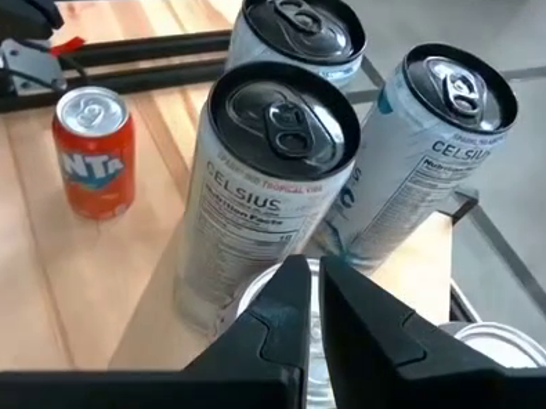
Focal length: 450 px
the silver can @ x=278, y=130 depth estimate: 0.149 m
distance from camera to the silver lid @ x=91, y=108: 0.359 m
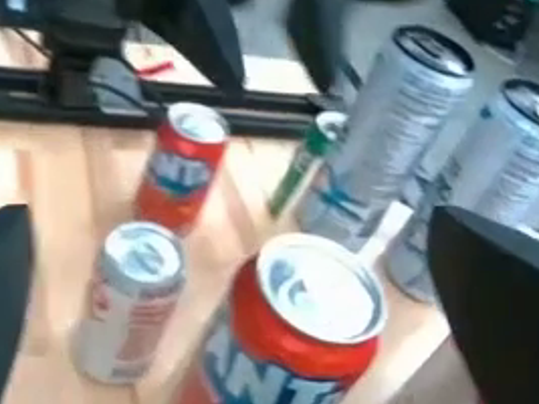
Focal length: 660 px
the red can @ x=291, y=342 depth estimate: 0.249 m
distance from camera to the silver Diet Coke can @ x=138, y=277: 0.430 m
